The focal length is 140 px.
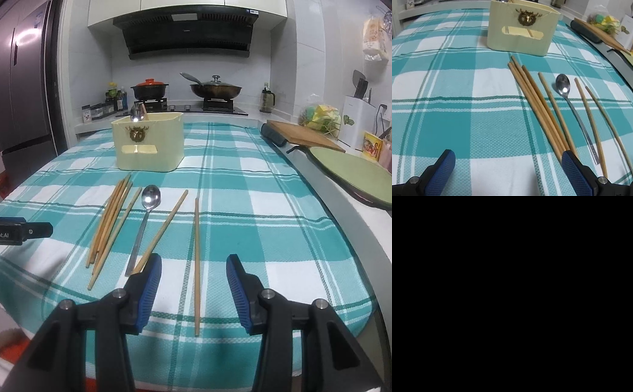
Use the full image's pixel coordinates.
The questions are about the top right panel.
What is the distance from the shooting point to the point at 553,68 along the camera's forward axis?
31.2 cm

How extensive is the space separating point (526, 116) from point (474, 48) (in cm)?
21.8

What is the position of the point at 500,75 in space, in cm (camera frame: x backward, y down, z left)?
(-25.5, -4.3, 2.3)

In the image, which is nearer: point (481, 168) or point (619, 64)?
point (481, 168)

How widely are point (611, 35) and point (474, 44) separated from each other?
957mm

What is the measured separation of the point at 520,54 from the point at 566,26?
1.948 ft

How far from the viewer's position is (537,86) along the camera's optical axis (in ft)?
0.797

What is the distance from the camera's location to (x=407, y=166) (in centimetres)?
11.4

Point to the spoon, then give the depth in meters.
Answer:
[573,112], 0.223 meters

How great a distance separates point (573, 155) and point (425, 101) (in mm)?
212

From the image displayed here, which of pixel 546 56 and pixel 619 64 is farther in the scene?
pixel 619 64

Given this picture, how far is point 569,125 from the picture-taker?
0.203 m

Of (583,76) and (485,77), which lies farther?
(583,76)

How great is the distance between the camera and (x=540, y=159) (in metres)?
0.157

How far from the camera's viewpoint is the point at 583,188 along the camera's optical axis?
0.065 metres

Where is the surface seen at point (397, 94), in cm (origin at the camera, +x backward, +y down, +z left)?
(-18.3, -1.4, 20.6)

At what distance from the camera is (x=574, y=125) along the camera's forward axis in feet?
0.669

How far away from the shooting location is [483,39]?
1.166ft
